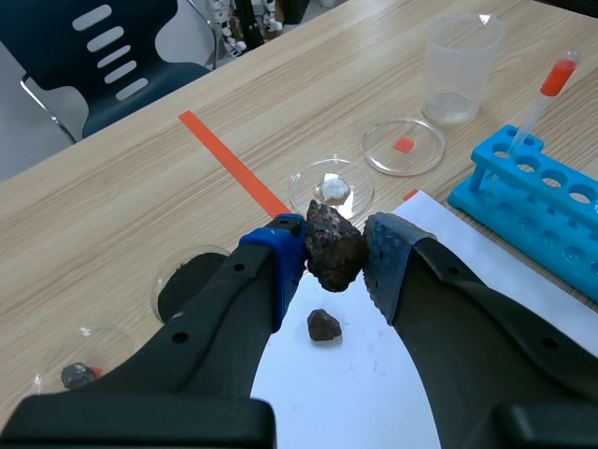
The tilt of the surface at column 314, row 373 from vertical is 89 deg.
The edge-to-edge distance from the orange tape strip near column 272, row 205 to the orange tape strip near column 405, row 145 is 6 inches.
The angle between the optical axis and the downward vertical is 37 deg.
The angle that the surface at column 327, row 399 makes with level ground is 0 deg.
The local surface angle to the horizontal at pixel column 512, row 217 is 1 deg.
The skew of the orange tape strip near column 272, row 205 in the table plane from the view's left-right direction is 53 deg.
